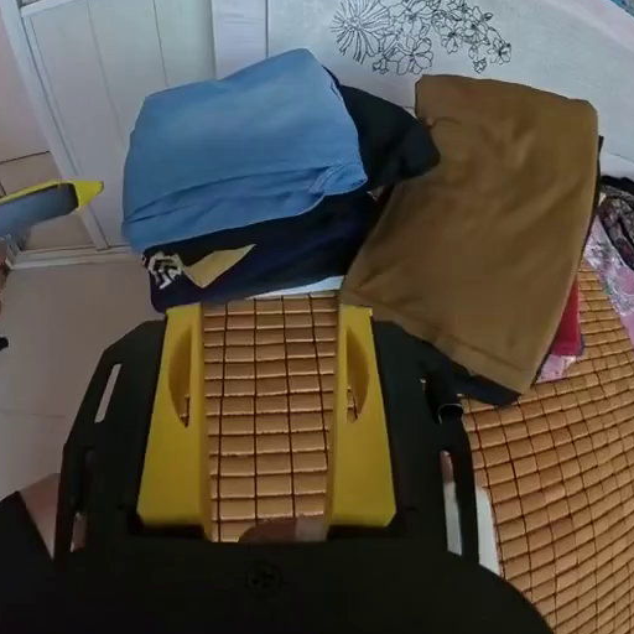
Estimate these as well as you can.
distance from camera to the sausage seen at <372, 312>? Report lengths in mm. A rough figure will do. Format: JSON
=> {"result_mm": null}
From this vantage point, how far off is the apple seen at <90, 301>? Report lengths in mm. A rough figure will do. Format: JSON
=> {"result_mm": null}
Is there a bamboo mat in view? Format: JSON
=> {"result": true}
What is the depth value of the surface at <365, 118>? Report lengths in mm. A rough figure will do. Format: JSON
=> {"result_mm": 420}
